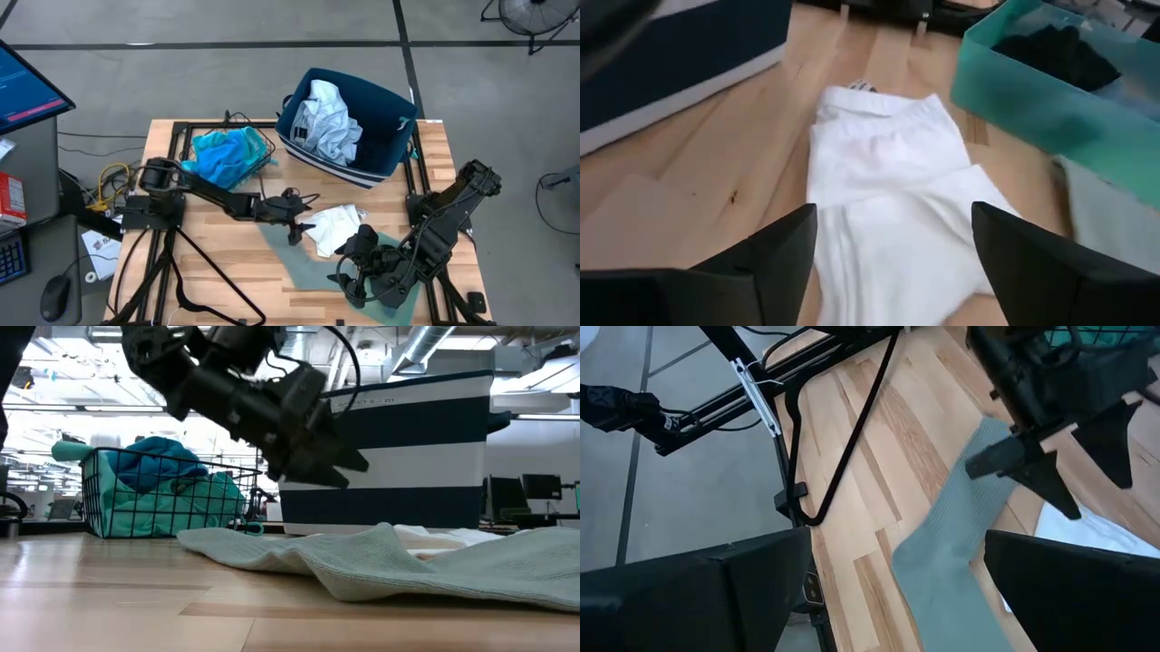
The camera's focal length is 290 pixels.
- What is the remaining forward travel for the fingers to reach the green tray near column 1051, row 100?
- 15.8 cm.
- Could you tell me the side and height adjustment to line the gripper up with the black cloth near column 1059, row 50?
- 18.7 cm to the right, then 6.6 cm up.
- Right or left: which way to slide the gripper toward the green tray near column 1051, row 100?
- Right.
- From what the wrist cam shows, up or down to be dead-on the green tray near column 1051, row 100?
- Up.
